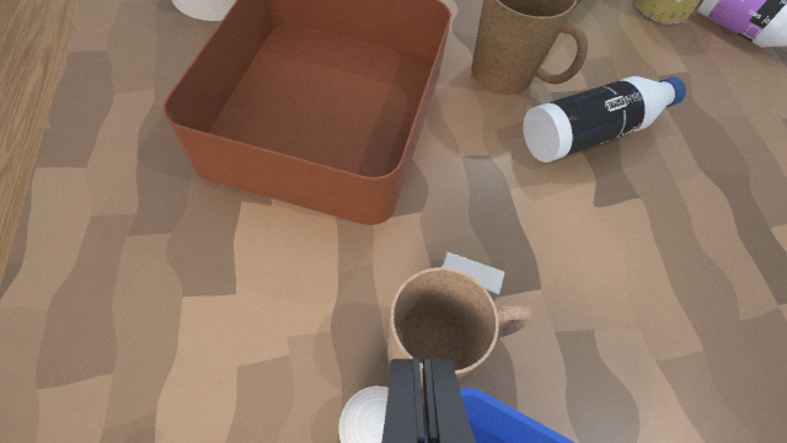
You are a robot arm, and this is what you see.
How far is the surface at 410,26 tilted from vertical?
0 degrees.
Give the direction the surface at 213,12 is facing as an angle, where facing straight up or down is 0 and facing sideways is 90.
90 degrees.
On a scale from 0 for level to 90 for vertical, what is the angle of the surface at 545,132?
90 degrees.
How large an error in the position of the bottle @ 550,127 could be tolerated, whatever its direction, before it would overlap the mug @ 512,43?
2.0 centimetres.
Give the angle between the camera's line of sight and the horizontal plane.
61 degrees.
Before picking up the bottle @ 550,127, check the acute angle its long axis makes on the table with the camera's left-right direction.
24 degrees.
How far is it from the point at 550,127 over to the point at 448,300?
20.5 centimetres.
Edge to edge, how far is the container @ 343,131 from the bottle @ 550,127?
9.9 centimetres.
